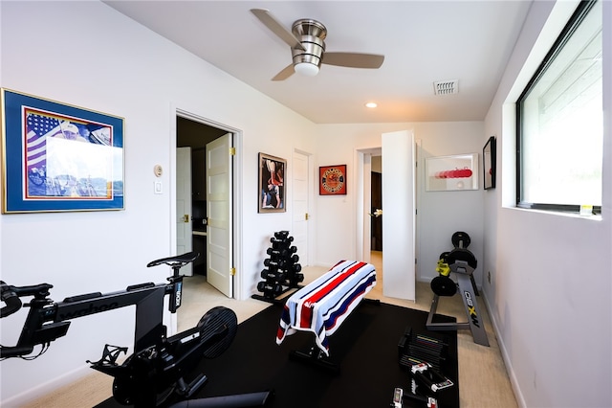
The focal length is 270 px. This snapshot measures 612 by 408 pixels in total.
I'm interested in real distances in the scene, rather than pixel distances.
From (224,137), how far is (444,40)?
2.46 m

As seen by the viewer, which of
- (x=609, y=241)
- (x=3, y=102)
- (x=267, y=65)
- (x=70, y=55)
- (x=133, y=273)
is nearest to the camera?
(x=609, y=241)

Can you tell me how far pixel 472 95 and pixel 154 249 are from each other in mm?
3569

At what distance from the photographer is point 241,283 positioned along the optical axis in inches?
128

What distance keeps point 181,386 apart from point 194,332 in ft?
1.28

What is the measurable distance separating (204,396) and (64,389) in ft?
3.02

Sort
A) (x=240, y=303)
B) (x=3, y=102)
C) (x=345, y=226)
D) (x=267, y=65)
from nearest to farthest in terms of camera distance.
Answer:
(x=3, y=102), (x=267, y=65), (x=240, y=303), (x=345, y=226)

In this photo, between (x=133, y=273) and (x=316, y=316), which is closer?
(x=316, y=316)

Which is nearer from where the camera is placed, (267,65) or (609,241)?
(609,241)

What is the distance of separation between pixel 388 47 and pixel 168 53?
187cm

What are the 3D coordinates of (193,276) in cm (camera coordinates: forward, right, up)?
(427, -179, -115)

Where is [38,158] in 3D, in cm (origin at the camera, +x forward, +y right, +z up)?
(161, -160, 27)

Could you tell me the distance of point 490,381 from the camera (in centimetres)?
182

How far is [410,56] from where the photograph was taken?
2.32m

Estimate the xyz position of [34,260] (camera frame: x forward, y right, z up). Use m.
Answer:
(1.62, -1.63, -0.34)

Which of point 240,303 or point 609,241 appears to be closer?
point 609,241

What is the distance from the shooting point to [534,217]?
1504 mm

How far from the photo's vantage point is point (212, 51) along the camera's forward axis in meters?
2.43

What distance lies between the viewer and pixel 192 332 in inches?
58.9

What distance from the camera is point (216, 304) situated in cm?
312

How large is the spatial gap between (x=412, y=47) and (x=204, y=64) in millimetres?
1914

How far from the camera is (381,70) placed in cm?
257

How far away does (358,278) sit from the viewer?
8.04 ft
